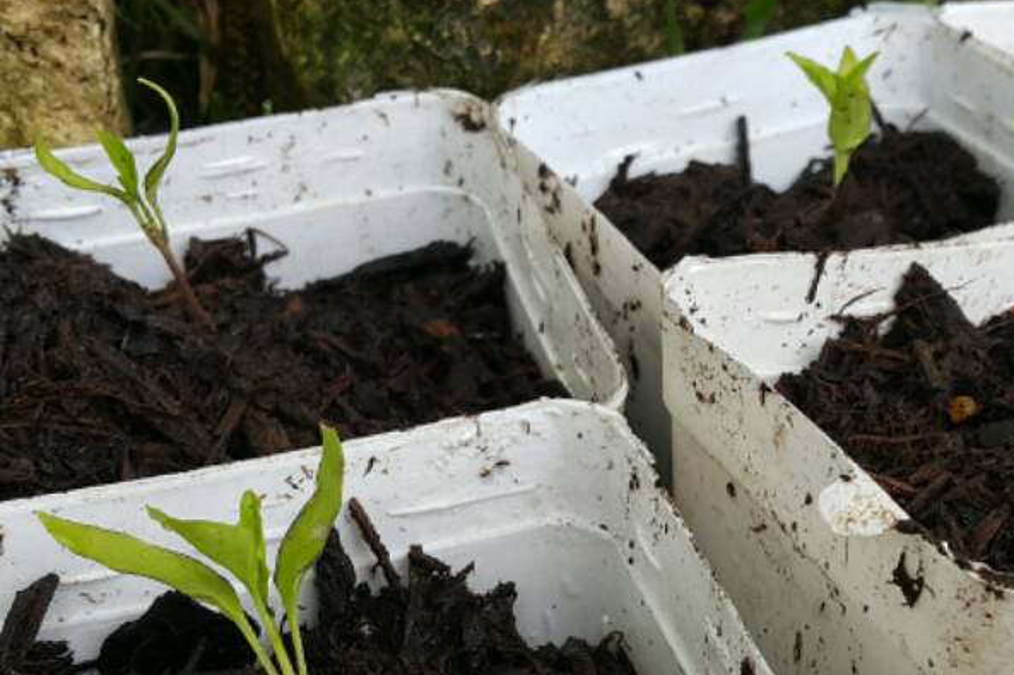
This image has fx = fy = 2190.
Give me the range from the camera to the broad green leaf at pixel (147, 563).
A) 11.3 cm B) 17.2 cm C) 26.1 cm
C

